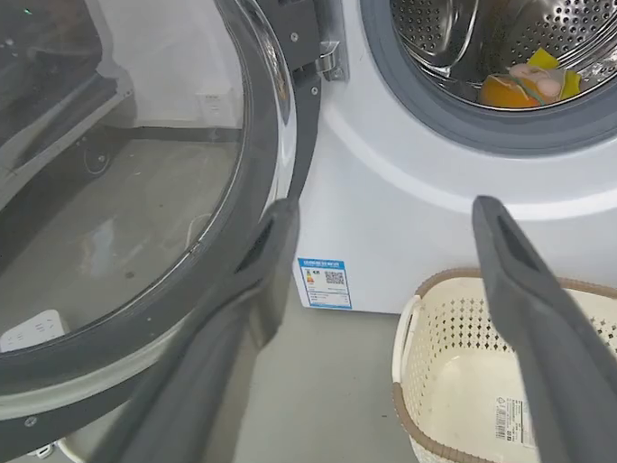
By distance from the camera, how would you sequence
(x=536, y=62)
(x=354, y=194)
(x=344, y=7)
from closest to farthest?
(x=344, y=7) < (x=354, y=194) < (x=536, y=62)

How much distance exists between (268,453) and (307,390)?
9.1 centimetres

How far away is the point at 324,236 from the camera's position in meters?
0.605

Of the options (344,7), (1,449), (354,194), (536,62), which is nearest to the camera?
(1,449)

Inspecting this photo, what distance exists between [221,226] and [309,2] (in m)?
0.208

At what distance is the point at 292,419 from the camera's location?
63.1 centimetres

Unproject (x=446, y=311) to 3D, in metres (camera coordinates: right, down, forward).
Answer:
(0.188, 0.111, 0.591)

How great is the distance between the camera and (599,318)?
516 millimetres

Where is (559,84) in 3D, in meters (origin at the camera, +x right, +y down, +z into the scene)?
(0.374, -0.218, 0.587)

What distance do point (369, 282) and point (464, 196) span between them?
20.1cm

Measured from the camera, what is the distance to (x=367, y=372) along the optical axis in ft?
2.143

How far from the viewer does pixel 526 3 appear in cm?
65.5

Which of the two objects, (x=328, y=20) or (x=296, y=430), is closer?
(x=328, y=20)

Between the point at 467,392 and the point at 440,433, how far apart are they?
0.068 metres

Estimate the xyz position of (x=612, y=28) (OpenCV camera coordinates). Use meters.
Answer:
(0.462, -0.310, 0.573)

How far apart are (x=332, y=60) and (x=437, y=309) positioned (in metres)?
0.348

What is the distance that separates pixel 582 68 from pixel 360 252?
44.7cm

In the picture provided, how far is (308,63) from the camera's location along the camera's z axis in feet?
1.355

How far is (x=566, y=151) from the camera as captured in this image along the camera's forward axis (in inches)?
17.29

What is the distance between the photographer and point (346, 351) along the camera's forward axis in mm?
686

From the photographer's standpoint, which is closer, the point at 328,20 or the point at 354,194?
the point at 328,20

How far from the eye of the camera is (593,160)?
1.422 feet

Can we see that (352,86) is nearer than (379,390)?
Yes
